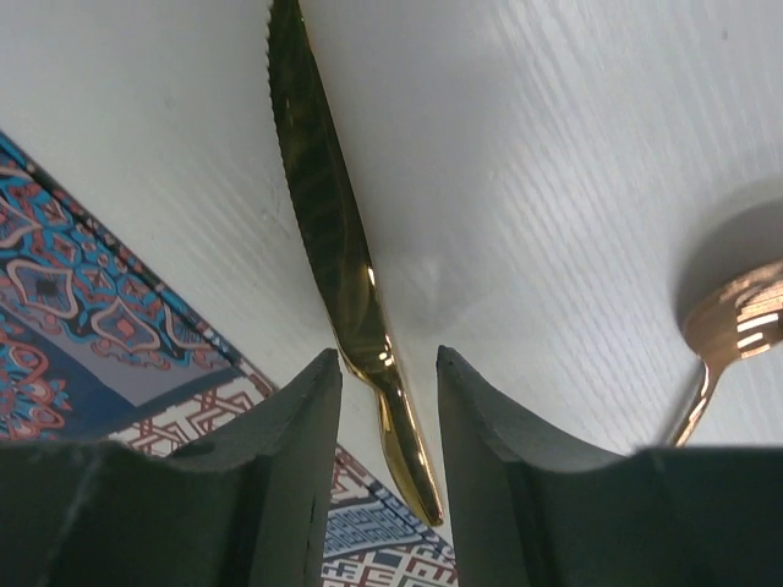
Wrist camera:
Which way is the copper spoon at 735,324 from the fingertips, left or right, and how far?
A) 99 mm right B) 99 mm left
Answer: A) 99 mm right
